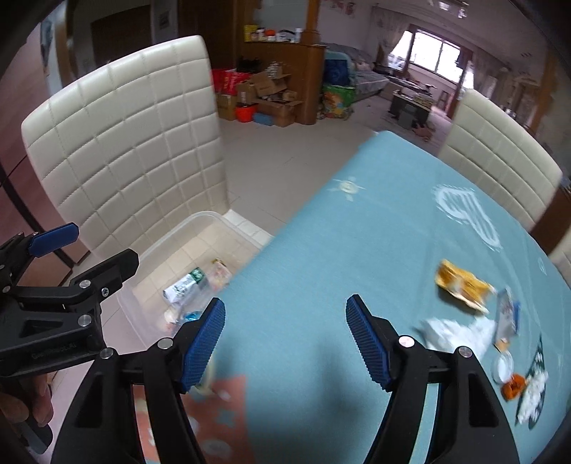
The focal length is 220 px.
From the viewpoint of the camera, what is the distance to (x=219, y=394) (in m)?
0.13

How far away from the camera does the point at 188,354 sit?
0.07 meters

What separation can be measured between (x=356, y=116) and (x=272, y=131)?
1.24 metres

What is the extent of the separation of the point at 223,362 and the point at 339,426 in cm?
10.6

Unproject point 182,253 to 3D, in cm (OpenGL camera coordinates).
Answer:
(-28.4, -2.9, -55.7)

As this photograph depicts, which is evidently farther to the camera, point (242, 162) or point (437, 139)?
point (437, 139)

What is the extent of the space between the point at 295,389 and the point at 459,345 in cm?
15.2

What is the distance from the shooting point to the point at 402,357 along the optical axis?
6.5 centimetres

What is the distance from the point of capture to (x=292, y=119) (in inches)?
77.62

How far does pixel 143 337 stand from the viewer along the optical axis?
0.27 metres

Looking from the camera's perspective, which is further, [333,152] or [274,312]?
[333,152]

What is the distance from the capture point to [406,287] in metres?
0.20

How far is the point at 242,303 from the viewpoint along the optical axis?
180 mm

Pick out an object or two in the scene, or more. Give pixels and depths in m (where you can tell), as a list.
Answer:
- bin (200, 221): 0.429 m
- small packet (506, 314)
- yellow wrapper (460, 286): 0.169 m
- orange scrap (514, 388)
- blue tablecloth (321, 250): 0.216 m

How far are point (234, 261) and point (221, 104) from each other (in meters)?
2.15

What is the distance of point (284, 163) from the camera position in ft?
5.18

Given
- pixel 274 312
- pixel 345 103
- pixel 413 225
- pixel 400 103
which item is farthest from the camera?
pixel 400 103

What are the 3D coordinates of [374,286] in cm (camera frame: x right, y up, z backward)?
(8.5, -4.2, -19.5)
